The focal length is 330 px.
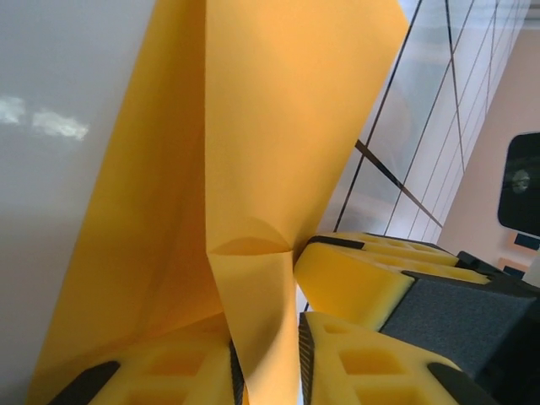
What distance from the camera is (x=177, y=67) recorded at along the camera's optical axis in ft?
0.21

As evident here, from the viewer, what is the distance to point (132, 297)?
7.3 centimetres

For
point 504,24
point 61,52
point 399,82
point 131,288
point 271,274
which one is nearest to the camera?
point 61,52

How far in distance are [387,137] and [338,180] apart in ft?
0.18

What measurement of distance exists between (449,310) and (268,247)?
57 mm

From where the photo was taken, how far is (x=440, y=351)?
0.10 metres

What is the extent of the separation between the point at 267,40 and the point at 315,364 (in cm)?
7.4

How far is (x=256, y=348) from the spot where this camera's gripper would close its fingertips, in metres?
0.008

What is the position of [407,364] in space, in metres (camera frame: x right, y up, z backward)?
(0.027, -0.031, -0.063)

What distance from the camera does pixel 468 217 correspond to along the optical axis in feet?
2.02

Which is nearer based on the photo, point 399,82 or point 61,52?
point 61,52

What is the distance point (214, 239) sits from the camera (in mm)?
84

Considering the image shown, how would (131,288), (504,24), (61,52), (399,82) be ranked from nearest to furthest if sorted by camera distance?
(61,52), (131,288), (399,82), (504,24)

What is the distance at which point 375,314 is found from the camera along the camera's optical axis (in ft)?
0.33

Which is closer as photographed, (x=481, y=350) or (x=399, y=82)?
(x=481, y=350)

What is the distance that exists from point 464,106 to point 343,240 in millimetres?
309

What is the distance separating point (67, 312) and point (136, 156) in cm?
3.2

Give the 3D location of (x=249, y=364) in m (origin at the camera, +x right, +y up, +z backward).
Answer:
(-0.005, -0.042, -0.087)

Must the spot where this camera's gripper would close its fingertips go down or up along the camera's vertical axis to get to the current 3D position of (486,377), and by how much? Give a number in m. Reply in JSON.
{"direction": "down", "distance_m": 0.022}

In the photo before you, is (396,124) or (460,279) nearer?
(460,279)

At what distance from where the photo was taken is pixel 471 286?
9.9cm

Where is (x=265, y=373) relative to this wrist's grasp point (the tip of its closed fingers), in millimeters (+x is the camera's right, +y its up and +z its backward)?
(-2, -14, -1)

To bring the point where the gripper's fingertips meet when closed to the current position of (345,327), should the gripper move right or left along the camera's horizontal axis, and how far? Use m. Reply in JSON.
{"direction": "right", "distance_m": 0.017}

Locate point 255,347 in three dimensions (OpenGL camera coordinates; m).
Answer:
(-0.004, -0.038, -0.089)

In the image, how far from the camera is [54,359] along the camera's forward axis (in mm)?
63

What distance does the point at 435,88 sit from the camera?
229 mm
